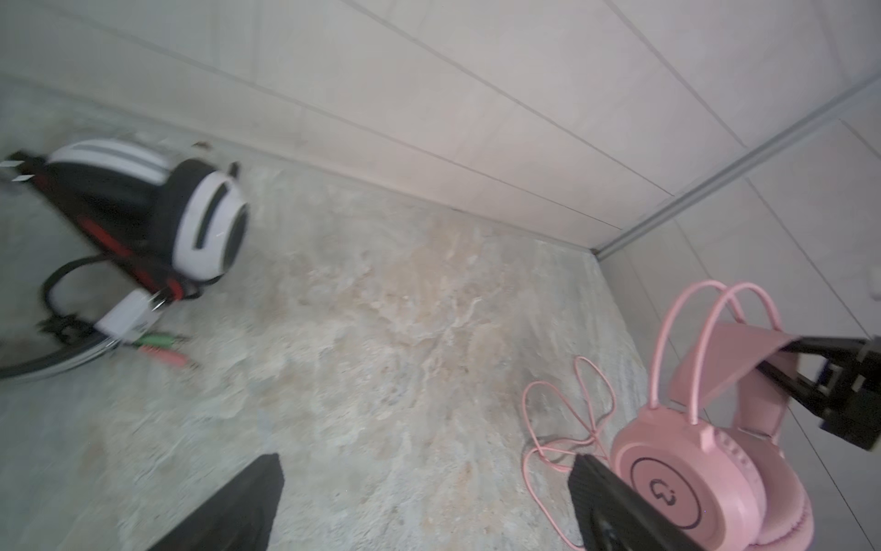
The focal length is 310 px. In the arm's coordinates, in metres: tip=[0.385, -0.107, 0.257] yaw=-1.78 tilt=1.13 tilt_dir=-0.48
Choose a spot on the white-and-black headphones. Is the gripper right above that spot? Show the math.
White-and-black headphones: pixel (204, 224)
Where the gripper would land: (285, 503)
Error right in the image ≈ -0.119 m
Error up in the image ≈ 0.178 m
Image right, in the arm's axes = (cos(yaw), sin(yaw)) = (cos(-1.78), sin(-1.78)) = (-0.208, -0.978)
Image up, in the arm's axes = (-sin(yaw), cos(yaw)) = (0.978, -0.208)
Move = error right × image right + error up × image up = -0.119 × (-0.208, -0.978) + 0.178 × (0.978, -0.208) = (0.199, 0.079) m
Goal = tip + move = (0.385, -0.107) + (0.199, 0.079) = (0.584, -0.028) m
Length of the move = √(0.199² + 0.079²) = 0.214 m
Lined up (within 0.02 m)? 0.214 ≥ 0.02, so no
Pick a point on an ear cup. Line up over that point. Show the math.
Ear cup: pixel (677, 476)
Where the gripper would land: (285, 503)
Error right in the image ≈ 0.253 m
Error up in the image ≈ 0.011 m
Image right, in the arm's axes = (cos(yaw), sin(yaw)) = (cos(-1.78), sin(-1.78)) = (-0.208, -0.978)
Image up, in the arm's axes = (-sin(yaw), cos(yaw)) = (0.978, -0.208)
Move = error right × image right + error up × image up = 0.253 × (-0.208, -0.978) + 0.011 × (0.978, -0.208) = (-0.042, -0.250) m
Goal = tip + move = (0.385, -0.107) + (-0.042, -0.250) = (0.343, -0.357) m
Length of the move = √((-0.042)² + (-0.250)²) = 0.254 m
Already lined up (within 0.02 m)? 0.254 ≥ 0.02, so no
